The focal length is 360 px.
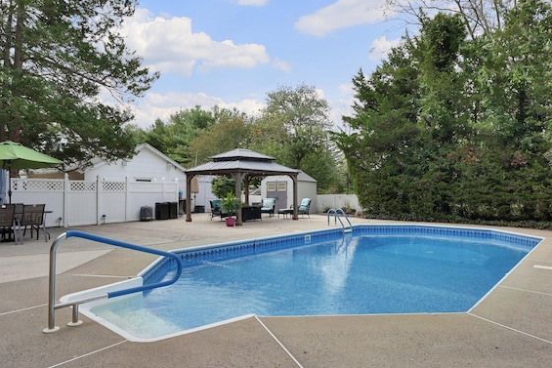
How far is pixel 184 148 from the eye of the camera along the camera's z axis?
31.5m

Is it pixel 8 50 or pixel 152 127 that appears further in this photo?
pixel 152 127

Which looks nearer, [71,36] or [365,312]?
[365,312]

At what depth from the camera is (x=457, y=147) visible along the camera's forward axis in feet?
46.1

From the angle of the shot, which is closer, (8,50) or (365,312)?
(365,312)

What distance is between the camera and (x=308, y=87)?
33185mm

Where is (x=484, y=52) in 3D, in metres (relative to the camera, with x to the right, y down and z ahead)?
(7.92, -5.03, 13.94)

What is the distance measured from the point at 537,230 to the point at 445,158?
13.0 ft

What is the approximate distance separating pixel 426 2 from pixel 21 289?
19.9m

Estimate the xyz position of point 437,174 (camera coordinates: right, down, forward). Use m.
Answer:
(6.35, -0.38, 14.33)

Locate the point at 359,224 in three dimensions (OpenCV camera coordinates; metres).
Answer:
(3.10, 1.50, 13.53)

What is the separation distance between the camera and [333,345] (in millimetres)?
2839

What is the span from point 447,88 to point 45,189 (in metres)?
14.8

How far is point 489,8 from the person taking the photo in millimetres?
17695

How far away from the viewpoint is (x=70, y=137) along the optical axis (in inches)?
477

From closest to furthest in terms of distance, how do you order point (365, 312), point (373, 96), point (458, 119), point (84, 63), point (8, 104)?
point (365, 312) < point (8, 104) < point (84, 63) < point (458, 119) < point (373, 96)

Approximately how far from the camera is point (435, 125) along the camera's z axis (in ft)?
48.0

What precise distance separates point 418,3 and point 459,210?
34.4 ft

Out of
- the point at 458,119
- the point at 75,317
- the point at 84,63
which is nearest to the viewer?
the point at 75,317

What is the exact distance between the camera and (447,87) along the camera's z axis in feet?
46.3

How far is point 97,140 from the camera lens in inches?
478

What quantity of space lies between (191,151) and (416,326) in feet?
87.9

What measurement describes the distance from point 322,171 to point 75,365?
72.1 feet
